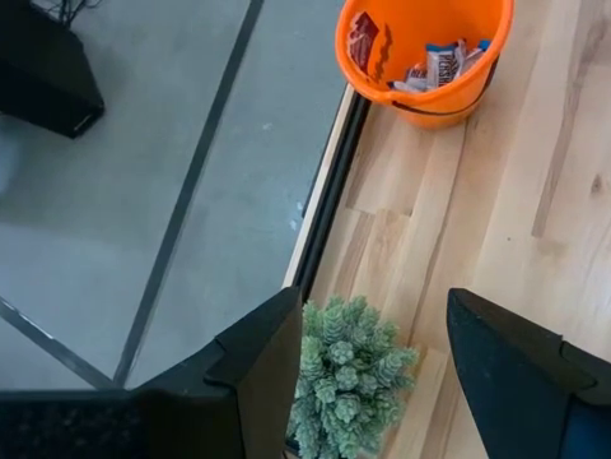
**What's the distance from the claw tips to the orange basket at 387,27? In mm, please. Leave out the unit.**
442

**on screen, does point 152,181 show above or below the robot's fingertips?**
above

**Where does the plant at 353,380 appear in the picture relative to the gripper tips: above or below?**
below

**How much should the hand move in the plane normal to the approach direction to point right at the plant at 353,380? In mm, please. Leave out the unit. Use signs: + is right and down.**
(2, 183)

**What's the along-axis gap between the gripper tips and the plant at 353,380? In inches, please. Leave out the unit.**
7.6

